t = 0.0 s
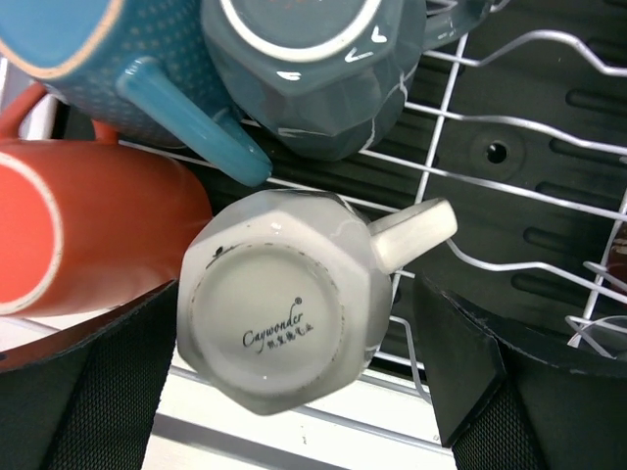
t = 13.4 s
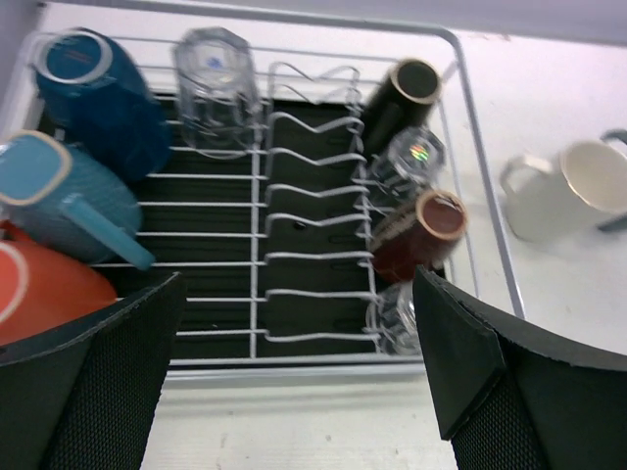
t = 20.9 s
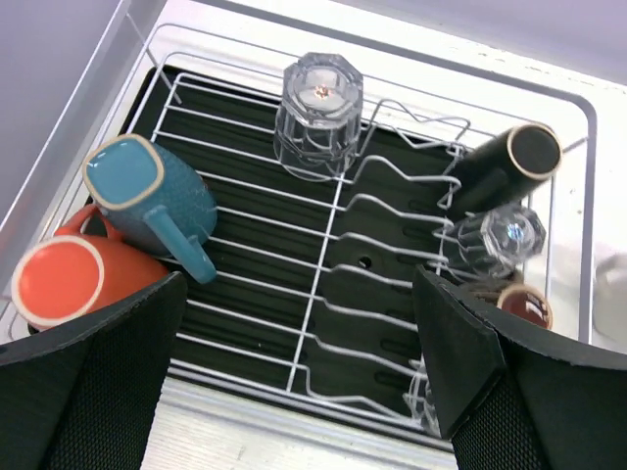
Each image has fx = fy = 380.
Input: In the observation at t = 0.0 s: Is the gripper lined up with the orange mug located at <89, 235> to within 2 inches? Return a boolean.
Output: false
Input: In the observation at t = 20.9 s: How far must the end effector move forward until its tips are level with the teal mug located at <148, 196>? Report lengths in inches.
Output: 4.3 inches
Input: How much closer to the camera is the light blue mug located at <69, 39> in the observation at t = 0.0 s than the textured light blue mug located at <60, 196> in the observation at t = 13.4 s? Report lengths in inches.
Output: 5.2 inches
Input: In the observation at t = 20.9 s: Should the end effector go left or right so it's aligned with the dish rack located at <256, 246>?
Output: left
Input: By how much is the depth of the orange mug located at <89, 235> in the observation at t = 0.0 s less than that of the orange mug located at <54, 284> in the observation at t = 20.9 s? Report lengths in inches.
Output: 3.7 inches
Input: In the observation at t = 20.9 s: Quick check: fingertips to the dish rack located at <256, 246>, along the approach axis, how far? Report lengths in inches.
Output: 6.0 inches
